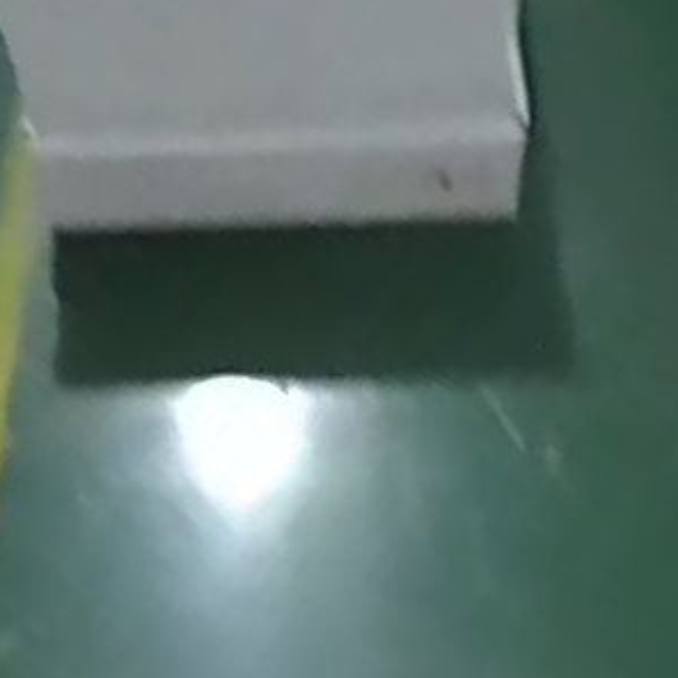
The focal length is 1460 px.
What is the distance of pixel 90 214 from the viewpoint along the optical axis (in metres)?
0.578

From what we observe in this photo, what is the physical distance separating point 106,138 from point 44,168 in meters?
0.028

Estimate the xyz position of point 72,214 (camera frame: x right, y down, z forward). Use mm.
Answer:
(-106, -50, 575)

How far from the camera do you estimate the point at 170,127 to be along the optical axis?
1.813 feet

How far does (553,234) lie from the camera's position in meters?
0.578

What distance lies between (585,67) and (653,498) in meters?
0.192

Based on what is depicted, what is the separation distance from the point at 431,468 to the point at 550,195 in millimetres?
129

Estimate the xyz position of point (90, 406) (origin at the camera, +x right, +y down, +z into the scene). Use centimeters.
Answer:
(-9.3, 2.5, 54.4)

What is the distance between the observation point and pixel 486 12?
20.22 inches

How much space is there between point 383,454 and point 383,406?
0.061 ft

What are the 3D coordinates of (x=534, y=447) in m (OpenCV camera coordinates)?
(0.069, 0.038, 0.529)

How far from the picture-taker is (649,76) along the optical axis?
615mm

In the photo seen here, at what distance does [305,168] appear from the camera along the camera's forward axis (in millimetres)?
572

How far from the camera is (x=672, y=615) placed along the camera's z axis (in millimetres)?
501

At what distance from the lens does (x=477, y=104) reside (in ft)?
1.781

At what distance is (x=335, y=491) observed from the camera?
52.0 cm

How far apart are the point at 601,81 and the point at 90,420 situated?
0.833 feet
